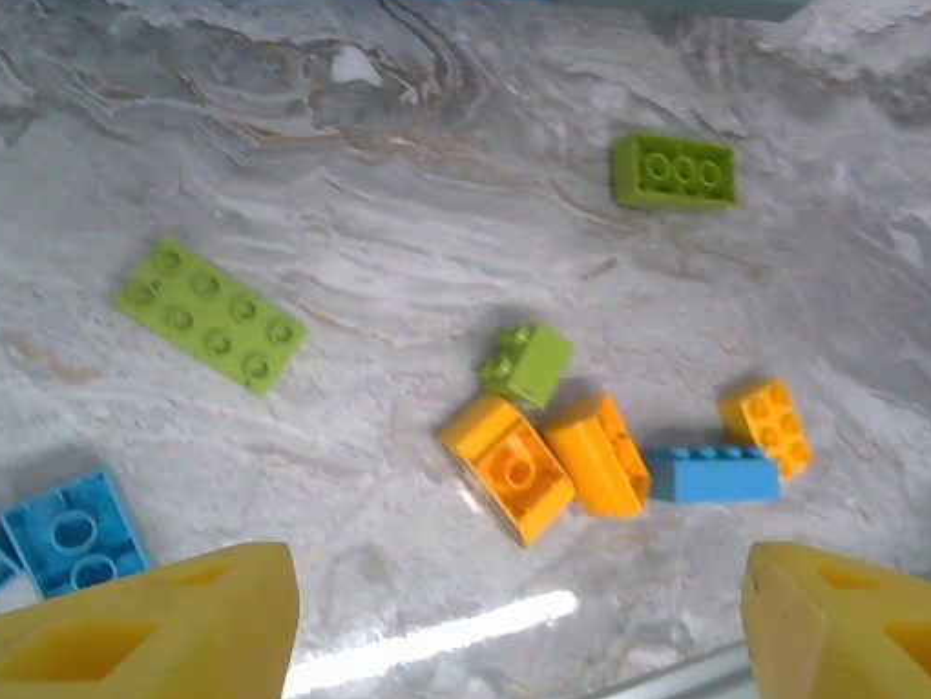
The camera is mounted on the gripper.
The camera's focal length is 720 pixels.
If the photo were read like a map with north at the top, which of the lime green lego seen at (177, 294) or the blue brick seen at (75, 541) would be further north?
the lime green lego
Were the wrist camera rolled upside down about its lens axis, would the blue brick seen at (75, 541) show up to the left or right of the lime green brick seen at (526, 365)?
right
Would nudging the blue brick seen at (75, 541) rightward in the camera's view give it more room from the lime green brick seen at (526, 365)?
no
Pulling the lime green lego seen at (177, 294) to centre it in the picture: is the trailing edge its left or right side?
left
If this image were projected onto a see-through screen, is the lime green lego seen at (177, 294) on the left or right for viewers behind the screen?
right
